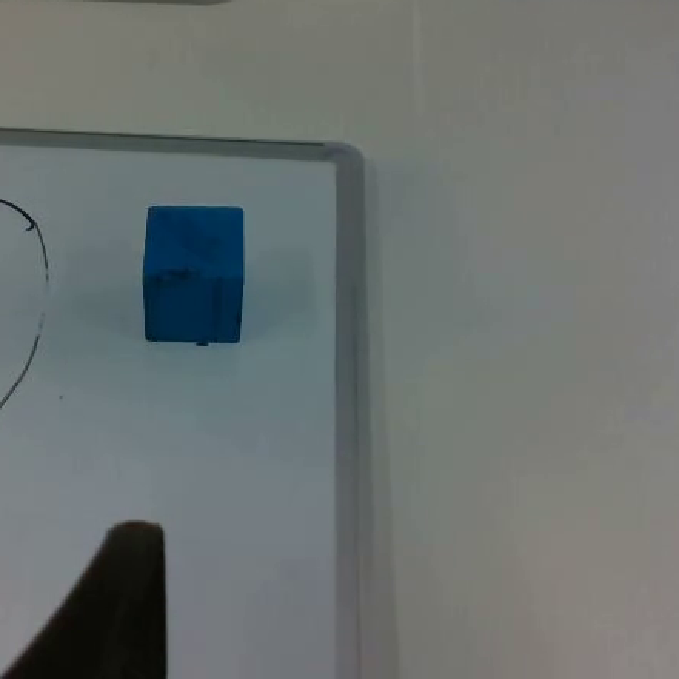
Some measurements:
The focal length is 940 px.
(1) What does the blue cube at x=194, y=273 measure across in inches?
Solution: About 1.9 inches.
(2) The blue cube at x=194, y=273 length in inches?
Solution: It measures roughly 2.7 inches.
